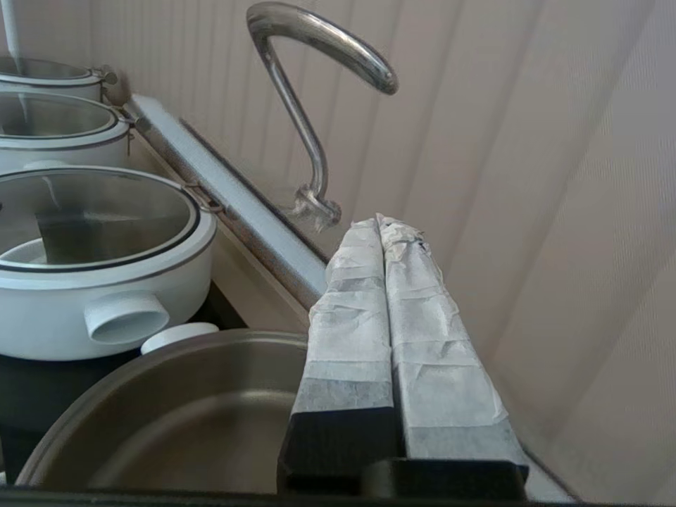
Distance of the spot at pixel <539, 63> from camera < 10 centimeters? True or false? False.
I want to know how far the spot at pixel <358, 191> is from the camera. The depth is 51.4 centimeters.
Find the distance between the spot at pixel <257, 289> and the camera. Depth: 69.0 centimeters.
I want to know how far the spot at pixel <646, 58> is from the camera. Roughly 27.6 centimeters from the viewpoint.
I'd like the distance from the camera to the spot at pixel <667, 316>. Roughly 28.8 centimeters from the viewpoint.
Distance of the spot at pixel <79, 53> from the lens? Roughly 142.4 centimeters from the viewpoint.
